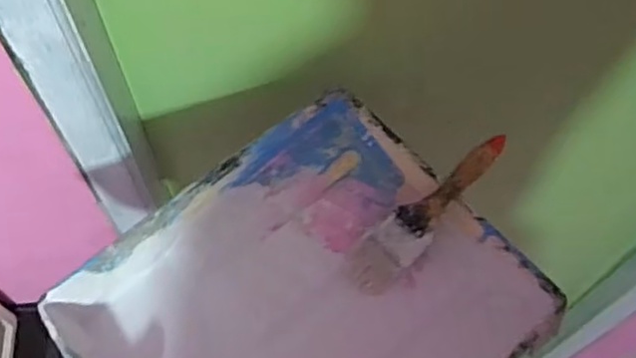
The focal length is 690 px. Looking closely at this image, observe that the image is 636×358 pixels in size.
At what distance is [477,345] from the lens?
58.2 cm

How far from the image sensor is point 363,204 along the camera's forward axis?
0.640m

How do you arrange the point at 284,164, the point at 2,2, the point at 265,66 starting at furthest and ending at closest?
the point at 265,66 → the point at 284,164 → the point at 2,2

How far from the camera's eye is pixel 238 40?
29.13 inches

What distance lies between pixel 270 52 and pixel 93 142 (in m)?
0.211

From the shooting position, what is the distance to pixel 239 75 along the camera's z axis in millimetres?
768

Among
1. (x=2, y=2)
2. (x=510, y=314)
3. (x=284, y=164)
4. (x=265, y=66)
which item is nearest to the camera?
(x=2, y=2)

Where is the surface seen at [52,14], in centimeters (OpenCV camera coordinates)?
(-20.2, -12.5, 51.8)

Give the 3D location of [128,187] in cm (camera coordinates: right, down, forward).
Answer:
(-21.6, 1.0, 78.0)

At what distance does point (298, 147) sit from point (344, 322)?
175 millimetres

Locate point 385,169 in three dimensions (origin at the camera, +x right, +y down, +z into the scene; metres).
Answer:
(0.064, -0.009, 0.655)

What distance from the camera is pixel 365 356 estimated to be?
23.09 inches

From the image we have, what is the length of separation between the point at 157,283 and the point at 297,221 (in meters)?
0.140

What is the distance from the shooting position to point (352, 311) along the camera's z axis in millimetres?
597

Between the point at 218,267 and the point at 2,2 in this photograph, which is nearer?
the point at 2,2

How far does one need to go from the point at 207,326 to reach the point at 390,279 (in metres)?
0.164

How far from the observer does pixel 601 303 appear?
147.6 cm

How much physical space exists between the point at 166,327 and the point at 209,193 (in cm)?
12.4

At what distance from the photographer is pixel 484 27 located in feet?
2.586

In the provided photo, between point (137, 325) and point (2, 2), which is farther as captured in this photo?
point (137, 325)

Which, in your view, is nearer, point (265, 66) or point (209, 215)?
point (209, 215)

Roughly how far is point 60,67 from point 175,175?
0.350 m

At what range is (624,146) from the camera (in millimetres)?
1238
